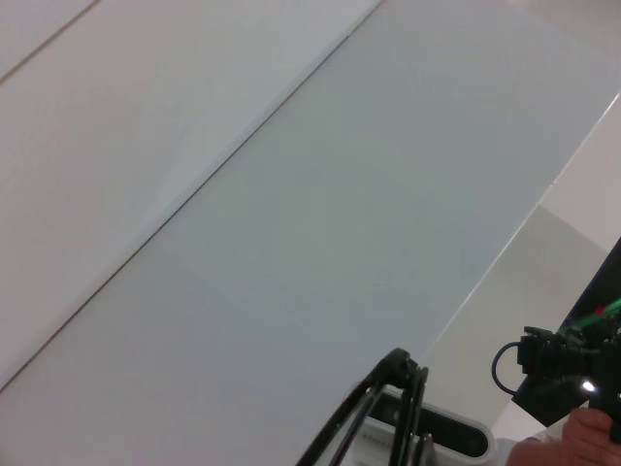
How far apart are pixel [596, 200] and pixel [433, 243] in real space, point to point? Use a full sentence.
The distance from pixel [596, 200] to pixel [433, 243] is 54.6 in.

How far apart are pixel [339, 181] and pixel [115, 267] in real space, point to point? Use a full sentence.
The distance from pixel [339, 181] to pixel [115, 267] is 13.2 in.

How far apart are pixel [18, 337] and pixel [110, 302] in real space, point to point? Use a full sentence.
The distance from pixel [18, 337] to pixel [110, 302] is 4.7 in.

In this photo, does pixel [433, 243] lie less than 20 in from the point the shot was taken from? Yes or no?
no

